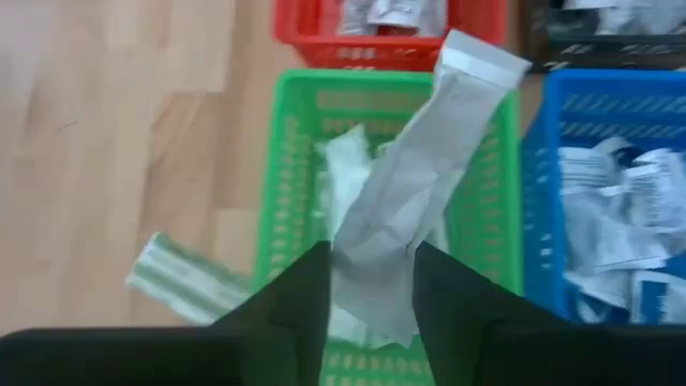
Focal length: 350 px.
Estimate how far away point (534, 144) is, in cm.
17.8
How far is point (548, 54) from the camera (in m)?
0.191
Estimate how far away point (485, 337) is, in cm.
6.3
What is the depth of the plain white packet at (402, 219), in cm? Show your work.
Real span ≈ 9.1 cm
Opposite edges: (361, 318), (478, 41)
Apparent span = √((478 - 361)² + (318 - 41)²) = 301 px
Distance from the camera = focal length × real span / apparent span = 350 × 9.1 / 301 = 10.6 cm
